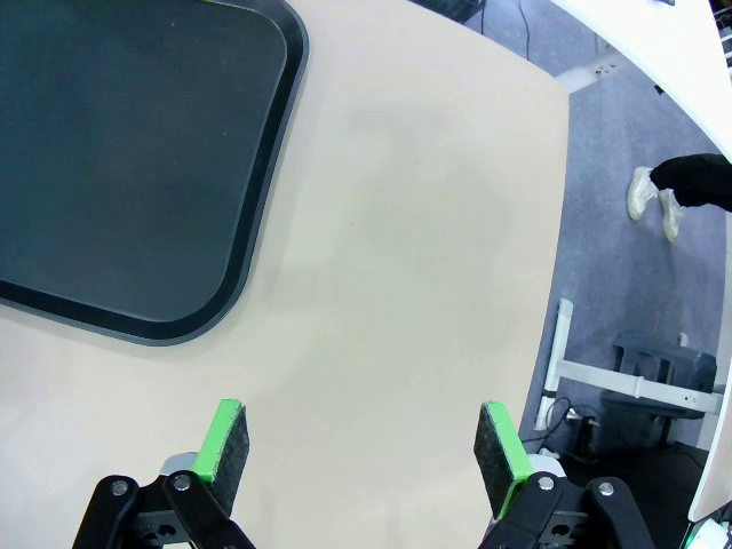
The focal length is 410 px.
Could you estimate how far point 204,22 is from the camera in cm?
24.8

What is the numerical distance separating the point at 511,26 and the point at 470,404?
1573mm

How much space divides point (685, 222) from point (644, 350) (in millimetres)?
816

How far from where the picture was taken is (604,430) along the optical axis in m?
1.459

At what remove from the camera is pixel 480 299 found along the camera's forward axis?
1.053 ft

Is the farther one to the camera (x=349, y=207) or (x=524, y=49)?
(x=524, y=49)

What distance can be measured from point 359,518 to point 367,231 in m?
0.224

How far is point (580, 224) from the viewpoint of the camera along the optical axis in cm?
138.2

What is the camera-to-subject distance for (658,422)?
62.54 inches

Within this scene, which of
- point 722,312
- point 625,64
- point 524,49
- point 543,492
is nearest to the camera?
point 543,492

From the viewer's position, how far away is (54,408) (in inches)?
8.73

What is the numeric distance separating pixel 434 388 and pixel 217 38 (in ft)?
1.024

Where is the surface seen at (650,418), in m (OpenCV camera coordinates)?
(1.340, 0.636, 1.560)

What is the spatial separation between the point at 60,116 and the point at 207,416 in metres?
0.241

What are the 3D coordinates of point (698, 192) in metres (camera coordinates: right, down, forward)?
(1.221, -0.337, 1.146)

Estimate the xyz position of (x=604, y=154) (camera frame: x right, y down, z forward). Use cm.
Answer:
(96.2, -52.3, 142.8)

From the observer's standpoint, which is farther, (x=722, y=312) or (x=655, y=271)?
(x=722, y=312)

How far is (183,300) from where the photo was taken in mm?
251

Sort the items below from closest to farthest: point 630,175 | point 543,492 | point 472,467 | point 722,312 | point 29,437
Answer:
point 543,492 → point 29,437 → point 472,467 → point 630,175 → point 722,312

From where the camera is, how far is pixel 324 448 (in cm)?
28.3

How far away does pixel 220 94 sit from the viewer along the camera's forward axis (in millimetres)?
255

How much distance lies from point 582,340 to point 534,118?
129.7 cm

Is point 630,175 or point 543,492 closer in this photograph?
point 543,492
